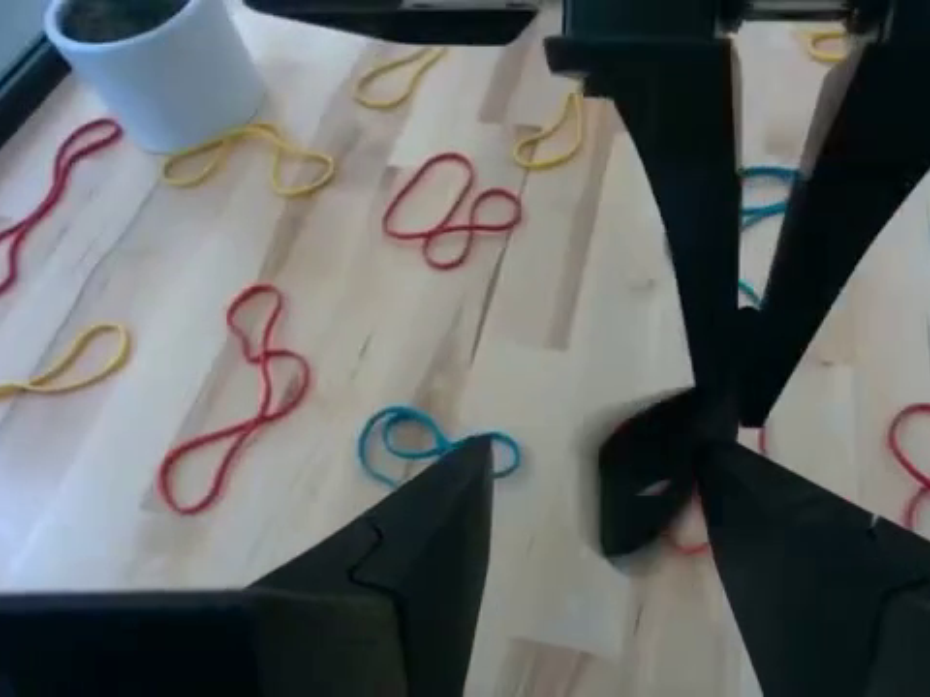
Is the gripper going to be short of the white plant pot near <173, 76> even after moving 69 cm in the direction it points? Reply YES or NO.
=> NO
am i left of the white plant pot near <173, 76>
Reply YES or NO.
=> NO
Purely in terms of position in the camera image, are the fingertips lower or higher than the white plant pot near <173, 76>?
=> lower
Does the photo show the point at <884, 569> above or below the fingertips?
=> below
